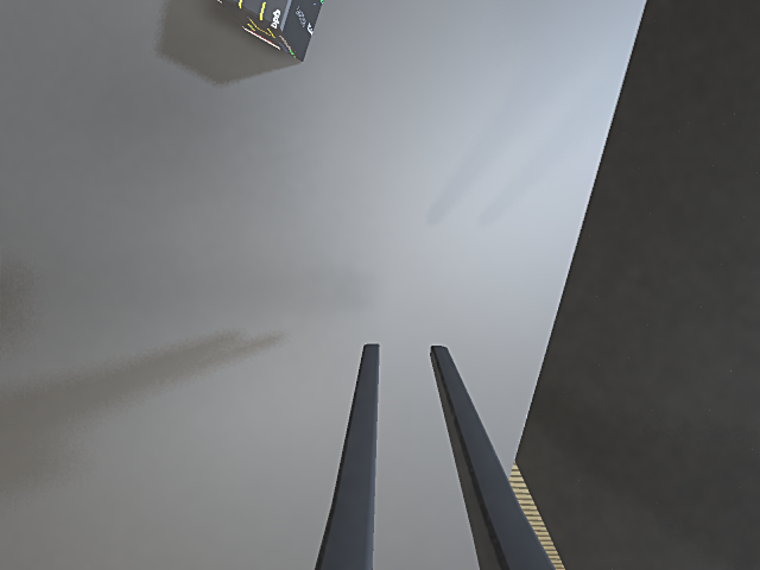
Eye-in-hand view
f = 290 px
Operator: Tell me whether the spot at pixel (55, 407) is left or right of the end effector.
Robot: left
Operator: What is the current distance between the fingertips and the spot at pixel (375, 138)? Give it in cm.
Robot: 10.8 centimetres
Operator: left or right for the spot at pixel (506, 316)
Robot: right
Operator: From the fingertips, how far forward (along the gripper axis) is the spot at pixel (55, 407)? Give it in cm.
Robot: 6.5 centimetres
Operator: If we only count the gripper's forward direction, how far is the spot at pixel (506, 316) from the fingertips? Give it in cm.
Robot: 6.8 centimetres
